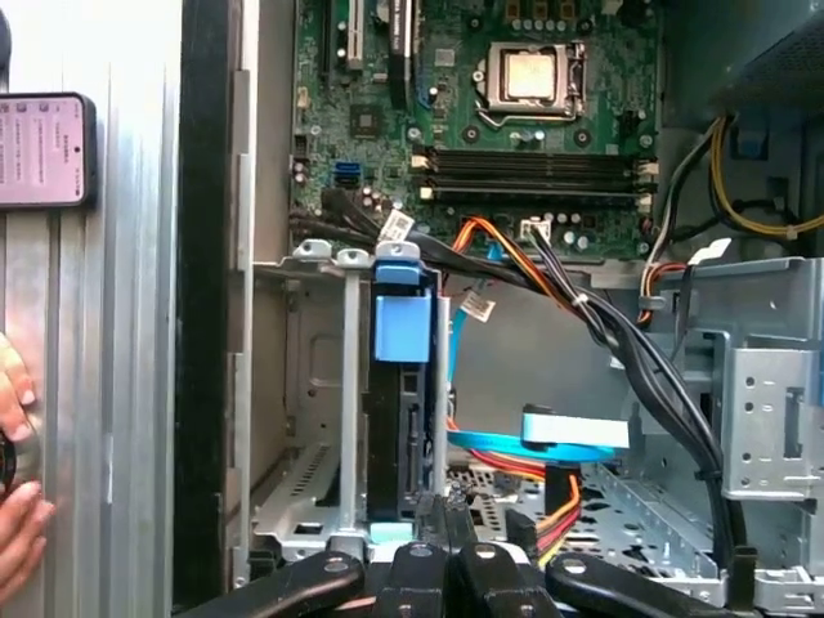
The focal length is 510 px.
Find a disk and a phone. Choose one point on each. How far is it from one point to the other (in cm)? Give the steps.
Disk: pixel (393, 437), depth: about 21.0 cm
Phone: pixel (45, 148), depth: about 34.7 cm
Gap across the image: about 29.5 cm
Depth gap = 34.7 - 21.0 = 13.7 cm
Straight-line distance = sqrt(gap across the image^2 + depth gap^2) = sqrt(29.5^2 + 13.7^2) = 32.5 cm
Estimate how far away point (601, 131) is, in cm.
34.3
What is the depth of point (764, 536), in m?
0.23
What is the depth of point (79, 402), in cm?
36.5
